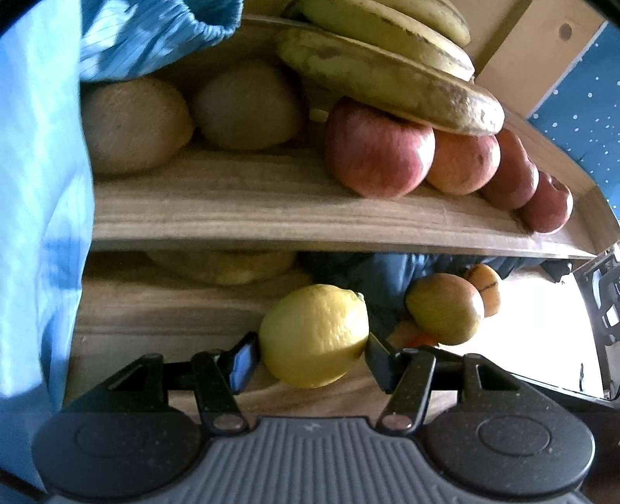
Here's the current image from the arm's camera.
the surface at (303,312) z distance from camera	5.2 in.
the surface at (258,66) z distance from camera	4.6 in.
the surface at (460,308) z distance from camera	7.3 in.
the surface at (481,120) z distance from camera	4.4 in.
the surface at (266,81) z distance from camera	4.7 in.
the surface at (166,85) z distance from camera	4.2 in.
